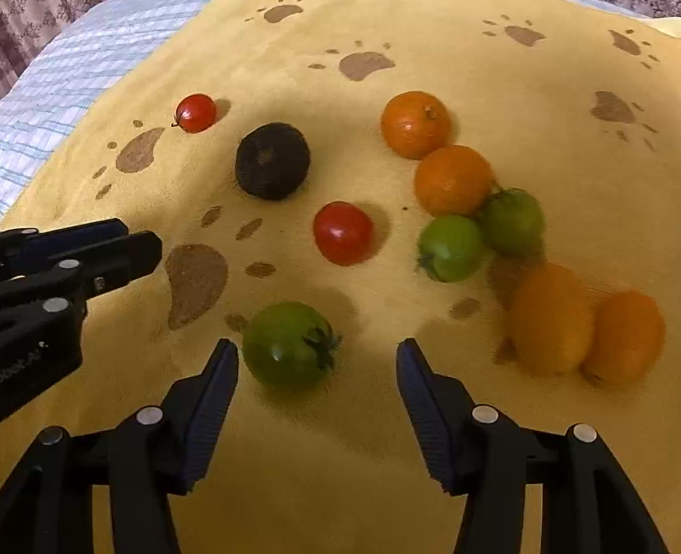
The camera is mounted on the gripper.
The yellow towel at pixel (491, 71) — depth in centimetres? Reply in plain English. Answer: Approximately 20.6 centimetres.
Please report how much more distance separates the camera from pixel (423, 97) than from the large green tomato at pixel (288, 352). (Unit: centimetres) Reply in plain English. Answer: By about 4.4 centimetres.
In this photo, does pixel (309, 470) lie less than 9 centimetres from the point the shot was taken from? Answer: No.
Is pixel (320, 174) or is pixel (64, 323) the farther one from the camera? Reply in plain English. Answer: Pixel (320, 174) is more distant.
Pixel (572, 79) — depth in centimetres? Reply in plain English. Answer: Approximately 19.3 centimetres.
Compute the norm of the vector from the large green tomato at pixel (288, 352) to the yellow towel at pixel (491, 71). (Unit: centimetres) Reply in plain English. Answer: Just about 23.1 centimetres.
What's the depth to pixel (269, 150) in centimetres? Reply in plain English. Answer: 16.2 centimetres from the camera.
